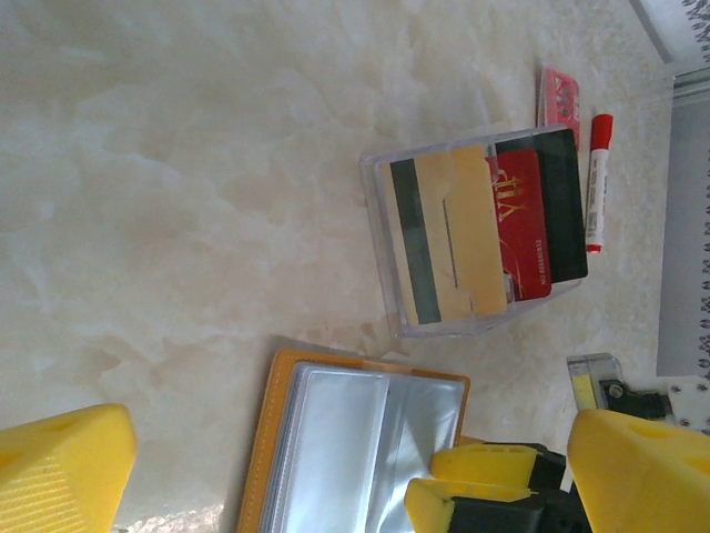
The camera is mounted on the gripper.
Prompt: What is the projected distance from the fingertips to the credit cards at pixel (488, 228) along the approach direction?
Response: The gripper's remaining advance to be level with the credit cards at pixel (488, 228) is 15.2 centimetres.

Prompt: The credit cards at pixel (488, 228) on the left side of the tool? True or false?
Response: false

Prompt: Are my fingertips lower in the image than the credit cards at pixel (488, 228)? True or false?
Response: True.

